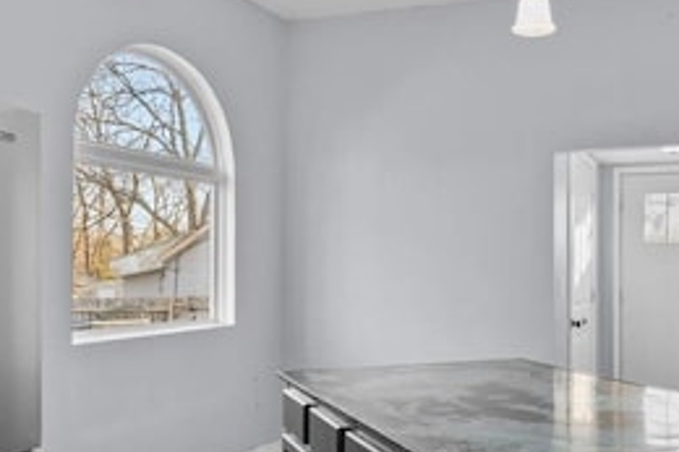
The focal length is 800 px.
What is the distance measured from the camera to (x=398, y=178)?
5.17 m

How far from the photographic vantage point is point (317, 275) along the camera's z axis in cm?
539

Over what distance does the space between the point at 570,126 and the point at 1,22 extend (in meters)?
2.97

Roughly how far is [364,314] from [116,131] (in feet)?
6.28

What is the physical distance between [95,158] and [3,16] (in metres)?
0.79

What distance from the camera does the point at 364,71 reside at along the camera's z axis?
17.4 ft

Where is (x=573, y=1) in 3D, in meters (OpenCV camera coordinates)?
(1.40, -1.33, 4.68)

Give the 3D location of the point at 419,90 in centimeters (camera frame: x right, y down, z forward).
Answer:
(53, -86, 513)

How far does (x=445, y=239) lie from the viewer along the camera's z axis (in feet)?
16.4

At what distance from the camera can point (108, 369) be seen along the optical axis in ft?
13.1

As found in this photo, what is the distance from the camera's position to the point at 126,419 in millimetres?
4081

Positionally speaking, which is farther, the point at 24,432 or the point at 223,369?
the point at 223,369

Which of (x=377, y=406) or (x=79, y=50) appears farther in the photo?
(x=79, y=50)

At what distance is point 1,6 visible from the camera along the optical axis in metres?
3.54

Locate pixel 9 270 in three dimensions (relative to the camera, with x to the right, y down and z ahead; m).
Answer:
(-0.94, 0.14, 2.47)

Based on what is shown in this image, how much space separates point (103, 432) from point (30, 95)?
5.14ft

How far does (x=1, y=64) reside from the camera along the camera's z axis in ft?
11.6

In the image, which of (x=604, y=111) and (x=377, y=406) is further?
(x=604, y=111)

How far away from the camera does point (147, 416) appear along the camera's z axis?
4.22m

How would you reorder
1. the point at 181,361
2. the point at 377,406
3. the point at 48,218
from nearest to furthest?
the point at 377,406 → the point at 48,218 → the point at 181,361

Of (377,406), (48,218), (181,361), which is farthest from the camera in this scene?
(181,361)

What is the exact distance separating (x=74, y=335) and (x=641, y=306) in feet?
10.6

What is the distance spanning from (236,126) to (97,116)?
105 cm
